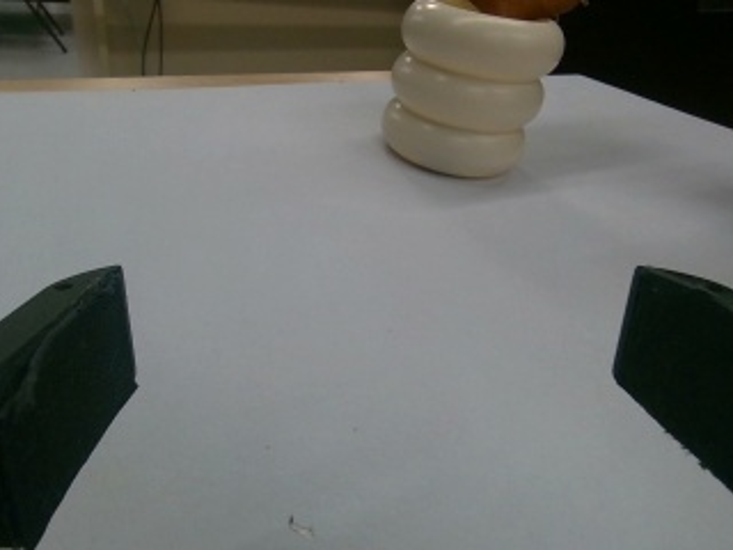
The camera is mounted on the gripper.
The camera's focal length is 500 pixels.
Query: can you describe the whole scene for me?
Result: two dark gripper fingers are spread apart over a mostly empty white tabletop. a glossy cream object with fat rounded ridges stands toward the back, with something orange-brown at its top. behind the table there's a beige surface and some dark cables.
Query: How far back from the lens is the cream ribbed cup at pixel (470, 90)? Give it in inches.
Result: 12.3 inches
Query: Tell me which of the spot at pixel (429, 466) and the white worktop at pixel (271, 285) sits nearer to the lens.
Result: The spot at pixel (429, 466)
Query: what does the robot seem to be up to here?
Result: it looks like an open gripper is over a table, maybe getting ready to pick something up.
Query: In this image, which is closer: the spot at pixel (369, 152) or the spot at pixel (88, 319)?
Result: The spot at pixel (88, 319)
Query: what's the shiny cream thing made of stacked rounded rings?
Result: i can't say for sure, but it looks like a ribbed toy or container with something orange-brown on top.
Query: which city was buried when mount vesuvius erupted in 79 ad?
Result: pompeii was buried by the eruption, along with nearby towns like herculaneum.
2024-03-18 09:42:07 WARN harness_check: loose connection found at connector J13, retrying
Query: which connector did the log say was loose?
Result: the log says connector J13 was loose.
